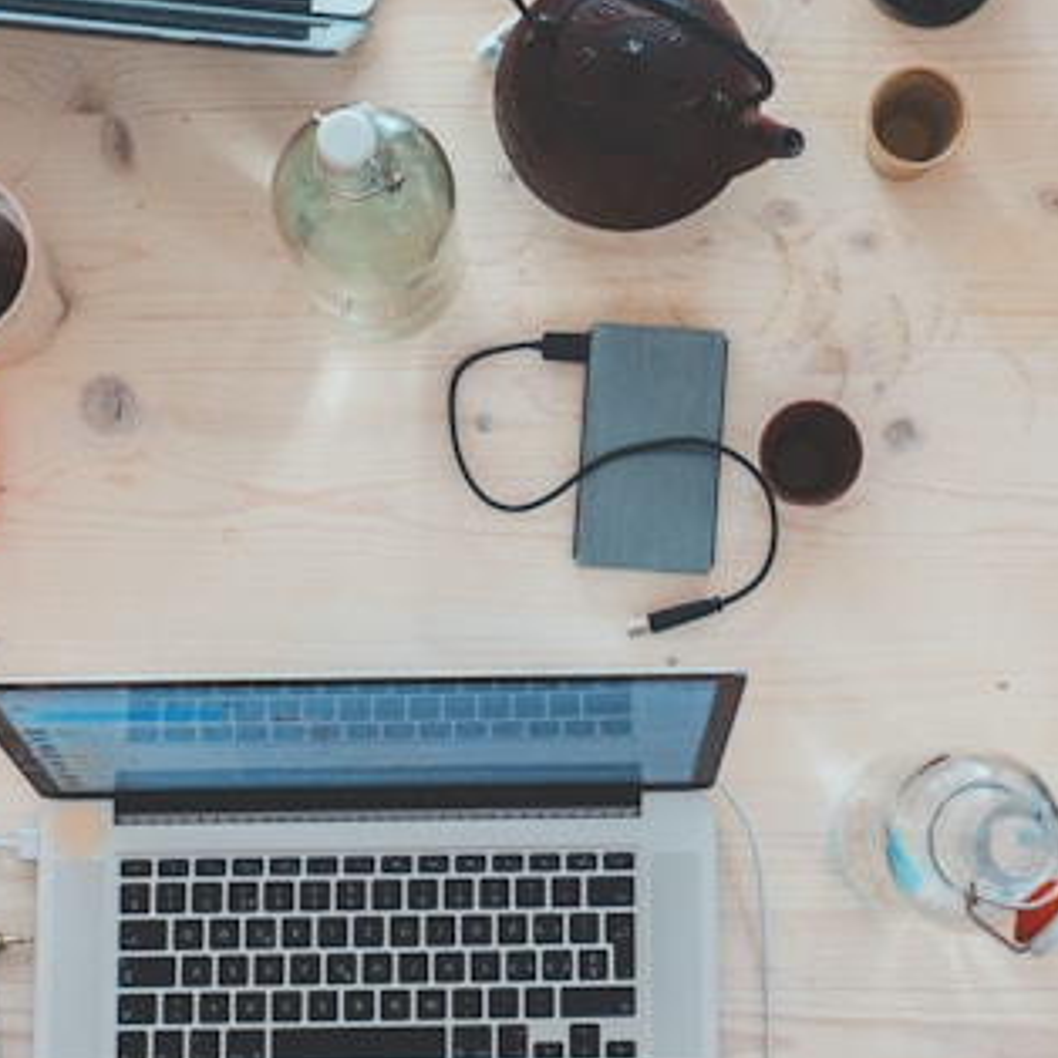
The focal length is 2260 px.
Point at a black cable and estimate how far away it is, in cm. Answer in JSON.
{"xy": [611, 456], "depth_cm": 123.4}
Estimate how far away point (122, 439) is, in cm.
124.3
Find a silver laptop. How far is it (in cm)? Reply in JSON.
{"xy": [372, 982], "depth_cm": 118.0}
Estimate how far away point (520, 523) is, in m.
1.238
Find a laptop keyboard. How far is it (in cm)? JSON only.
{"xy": [375, 958], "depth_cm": 118.2}
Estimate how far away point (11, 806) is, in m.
1.207
